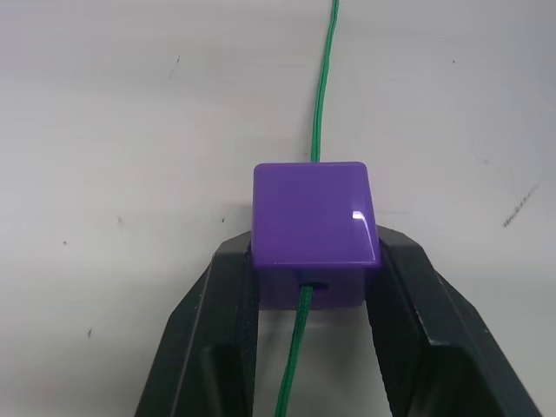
To pick up the purple cube, how wide is it across? Use a full sentence.
To grasp the purple cube, the gripper must open about 2.8 cm.
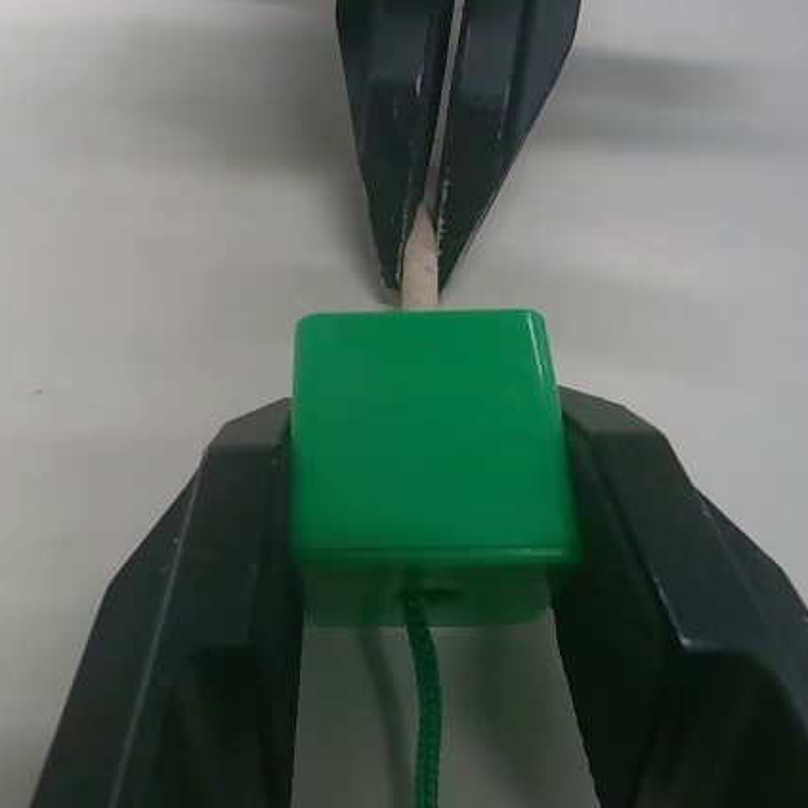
To pick up the dark green block, how wide is it across? Use a full sentence.
To grasp the dark green block, the gripper must open about 2.7 cm.
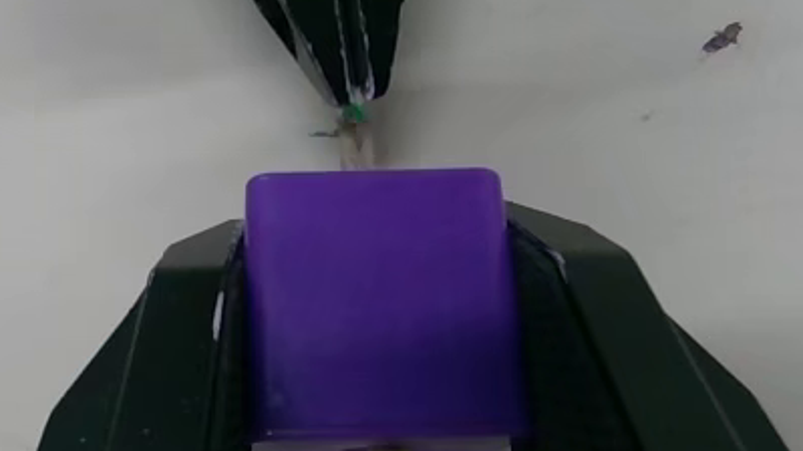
To pick up the purple block, how wide is it across? Use a full sentence.
To grasp the purple block, the gripper must open about 2.7 cm.
